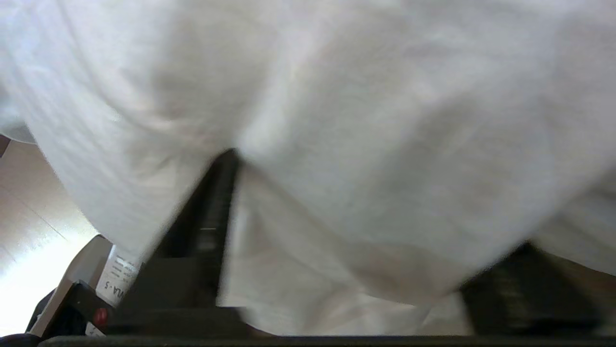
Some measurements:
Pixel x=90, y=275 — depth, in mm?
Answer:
about 594 mm
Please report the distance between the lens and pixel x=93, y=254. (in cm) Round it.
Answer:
about 61 cm
